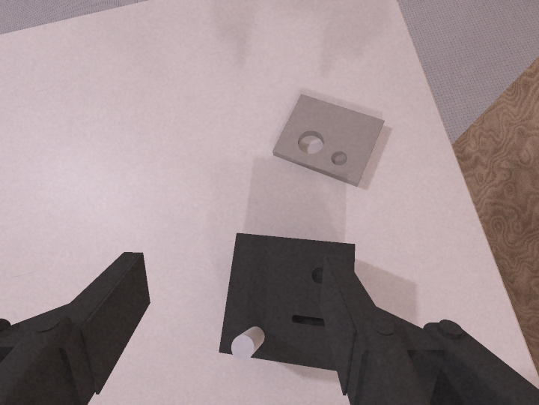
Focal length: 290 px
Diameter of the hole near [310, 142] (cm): 2.2
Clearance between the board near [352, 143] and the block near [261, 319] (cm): 5.6
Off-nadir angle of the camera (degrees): 18
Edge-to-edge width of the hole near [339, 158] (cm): 1.3
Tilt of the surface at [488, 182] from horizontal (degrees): 90
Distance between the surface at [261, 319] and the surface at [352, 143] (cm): 15.6
